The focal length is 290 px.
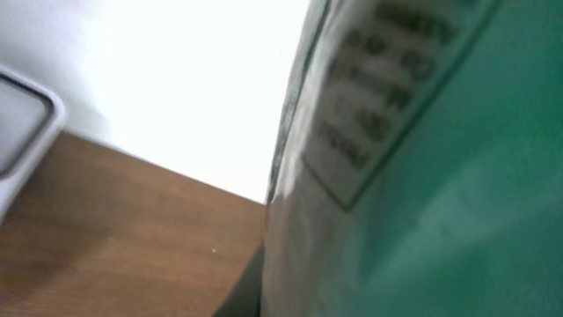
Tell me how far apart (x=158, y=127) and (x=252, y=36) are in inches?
6.45

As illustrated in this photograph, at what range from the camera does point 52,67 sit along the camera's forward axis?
0.885 ft

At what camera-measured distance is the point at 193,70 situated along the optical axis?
0.940 ft

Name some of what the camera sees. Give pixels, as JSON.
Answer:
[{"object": "green packet", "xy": [432, 194]}]

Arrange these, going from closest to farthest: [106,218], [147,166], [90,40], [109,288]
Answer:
[90,40]
[109,288]
[106,218]
[147,166]

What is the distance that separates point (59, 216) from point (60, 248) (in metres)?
0.033

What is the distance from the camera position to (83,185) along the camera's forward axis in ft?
1.025

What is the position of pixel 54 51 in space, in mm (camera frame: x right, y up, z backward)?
(-207, 98, -261)

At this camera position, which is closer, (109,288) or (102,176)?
(109,288)

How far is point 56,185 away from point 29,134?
3.24 inches

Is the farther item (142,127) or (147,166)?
(147,166)

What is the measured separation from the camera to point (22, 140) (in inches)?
9.04

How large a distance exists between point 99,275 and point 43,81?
0.197 m

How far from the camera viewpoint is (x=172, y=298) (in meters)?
0.316

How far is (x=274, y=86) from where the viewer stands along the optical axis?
30.6 centimetres

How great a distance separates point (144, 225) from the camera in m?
0.335

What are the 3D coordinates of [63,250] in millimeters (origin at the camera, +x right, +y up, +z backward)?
(-206, -89, -271)

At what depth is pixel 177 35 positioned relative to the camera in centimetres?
25.7
